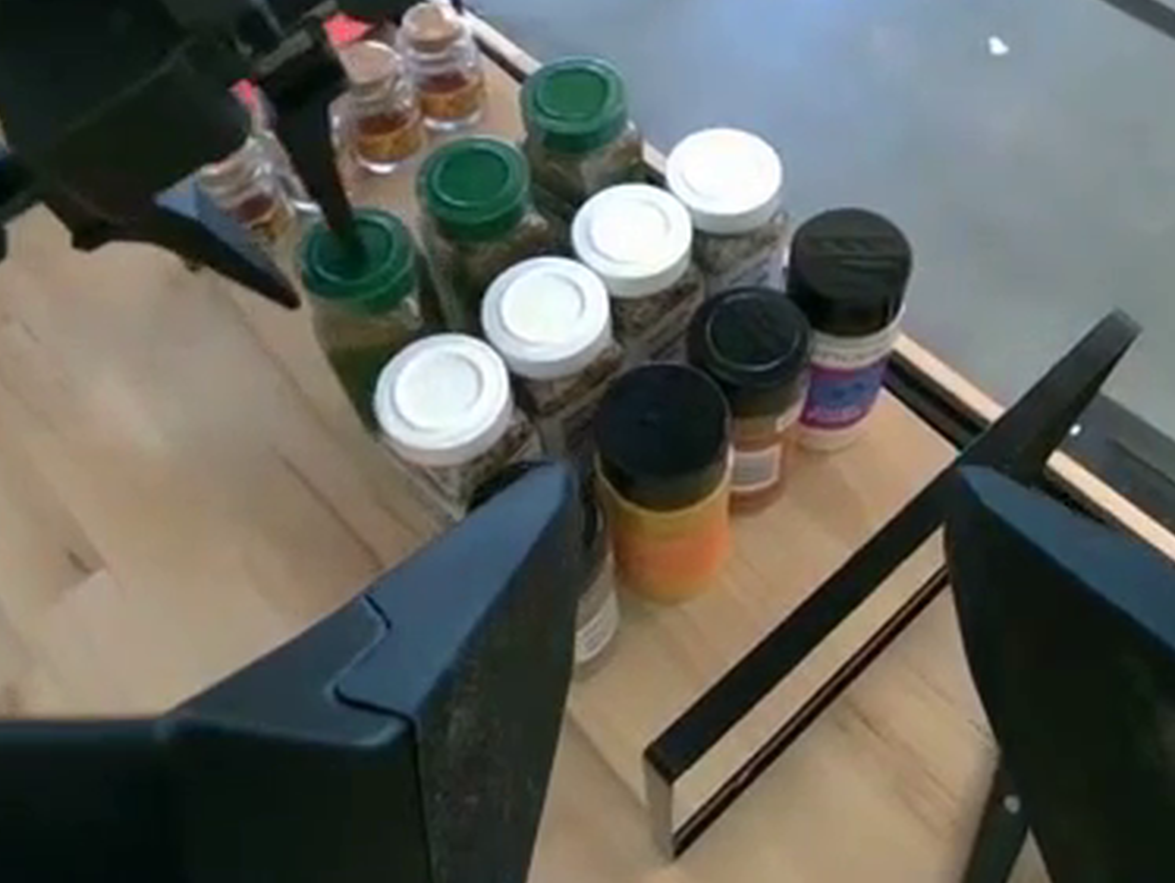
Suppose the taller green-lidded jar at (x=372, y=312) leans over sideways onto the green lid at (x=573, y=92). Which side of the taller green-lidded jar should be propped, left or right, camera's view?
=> right
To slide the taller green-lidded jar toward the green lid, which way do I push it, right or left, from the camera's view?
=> right
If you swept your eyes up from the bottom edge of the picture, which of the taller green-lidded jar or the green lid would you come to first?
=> the taller green-lidded jar
